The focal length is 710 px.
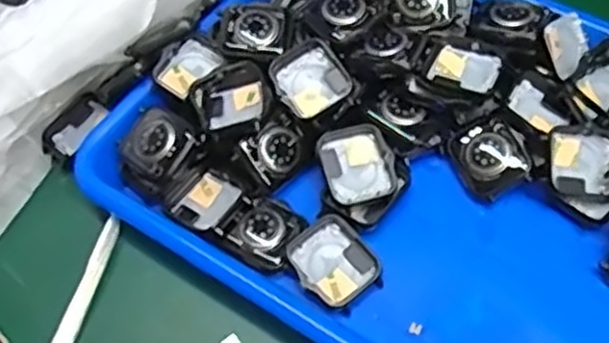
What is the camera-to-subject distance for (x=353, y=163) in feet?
1.280

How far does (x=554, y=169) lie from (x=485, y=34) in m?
0.090

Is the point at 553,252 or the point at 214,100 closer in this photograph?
the point at 553,252

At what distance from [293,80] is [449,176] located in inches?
4.03

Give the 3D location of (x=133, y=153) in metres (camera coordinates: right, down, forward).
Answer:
(-0.095, -0.010, 0.397)

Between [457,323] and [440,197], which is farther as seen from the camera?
[440,197]

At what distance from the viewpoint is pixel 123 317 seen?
372mm

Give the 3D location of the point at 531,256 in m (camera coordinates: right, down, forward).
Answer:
(0.118, 0.044, 0.365)

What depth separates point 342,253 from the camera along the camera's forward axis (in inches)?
14.61

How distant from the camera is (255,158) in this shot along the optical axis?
0.385m

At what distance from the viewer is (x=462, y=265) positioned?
0.369 m

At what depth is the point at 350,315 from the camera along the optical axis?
355mm

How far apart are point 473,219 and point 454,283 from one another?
38mm

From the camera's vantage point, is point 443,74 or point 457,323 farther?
point 443,74

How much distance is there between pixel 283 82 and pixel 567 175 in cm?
16.2

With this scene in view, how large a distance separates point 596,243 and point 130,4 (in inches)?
11.11

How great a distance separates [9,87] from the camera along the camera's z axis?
0.376 m

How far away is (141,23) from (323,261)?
0.170 meters

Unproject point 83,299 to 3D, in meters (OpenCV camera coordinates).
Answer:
(-0.113, 0.065, 0.368)

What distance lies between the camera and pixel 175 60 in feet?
1.382

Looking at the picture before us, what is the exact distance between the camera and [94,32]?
15.56 inches
